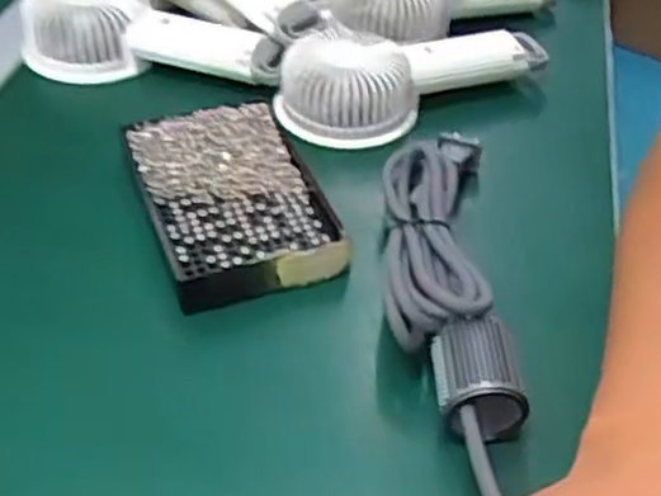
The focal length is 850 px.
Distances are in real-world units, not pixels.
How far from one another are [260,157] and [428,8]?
0.191m

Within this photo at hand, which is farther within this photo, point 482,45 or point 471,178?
point 482,45

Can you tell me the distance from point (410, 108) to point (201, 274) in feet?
0.623

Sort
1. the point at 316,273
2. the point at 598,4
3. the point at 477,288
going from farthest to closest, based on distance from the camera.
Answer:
the point at 598,4 > the point at 316,273 > the point at 477,288

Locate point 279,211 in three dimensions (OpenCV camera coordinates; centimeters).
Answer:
(-2.7, -2.0, 46.9)

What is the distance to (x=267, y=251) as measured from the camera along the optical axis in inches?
17.71

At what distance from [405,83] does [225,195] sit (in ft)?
0.475

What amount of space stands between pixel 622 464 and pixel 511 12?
46.6 cm

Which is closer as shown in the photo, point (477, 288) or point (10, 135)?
point (477, 288)

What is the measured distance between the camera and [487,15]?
641mm

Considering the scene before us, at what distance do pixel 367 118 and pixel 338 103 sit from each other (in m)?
0.020

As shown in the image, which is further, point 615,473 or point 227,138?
point 227,138

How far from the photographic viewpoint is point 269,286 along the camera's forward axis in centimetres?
43.9

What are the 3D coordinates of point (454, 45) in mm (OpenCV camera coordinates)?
(82, -134, 561)

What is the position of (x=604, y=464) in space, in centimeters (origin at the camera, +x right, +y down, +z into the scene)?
(8.8, 7.0, 26.4)

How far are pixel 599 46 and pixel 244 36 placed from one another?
0.288 meters

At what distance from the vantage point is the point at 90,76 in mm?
582

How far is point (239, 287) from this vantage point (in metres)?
0.431

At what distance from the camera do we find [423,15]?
1.965ft

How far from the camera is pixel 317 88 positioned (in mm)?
528

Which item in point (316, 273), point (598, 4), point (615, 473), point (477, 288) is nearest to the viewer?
point (615, 473)

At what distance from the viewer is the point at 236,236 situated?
45.5cm

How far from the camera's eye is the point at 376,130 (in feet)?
1.750
